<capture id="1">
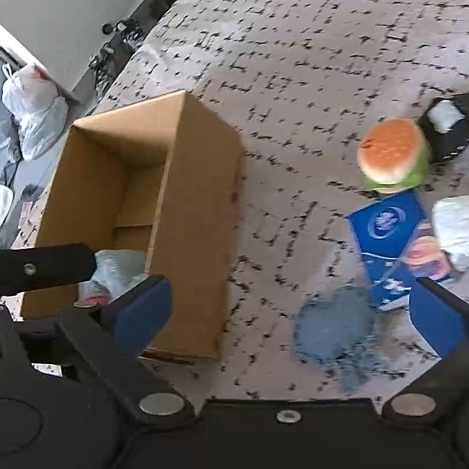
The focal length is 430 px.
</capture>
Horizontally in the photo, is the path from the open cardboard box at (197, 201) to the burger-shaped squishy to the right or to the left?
Right.

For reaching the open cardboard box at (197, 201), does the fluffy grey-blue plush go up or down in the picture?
Up.

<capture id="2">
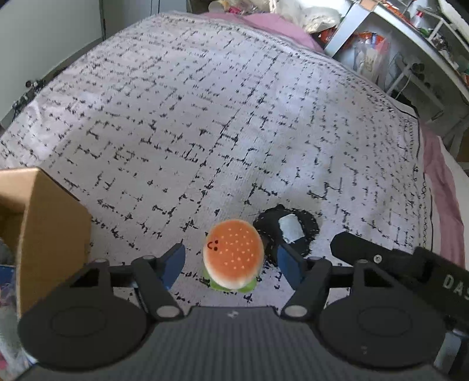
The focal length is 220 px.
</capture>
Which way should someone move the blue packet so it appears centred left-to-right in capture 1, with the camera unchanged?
Left.

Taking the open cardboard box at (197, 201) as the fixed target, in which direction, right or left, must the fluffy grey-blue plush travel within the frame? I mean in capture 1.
Left.

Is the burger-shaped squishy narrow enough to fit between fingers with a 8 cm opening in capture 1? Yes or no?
Yes.

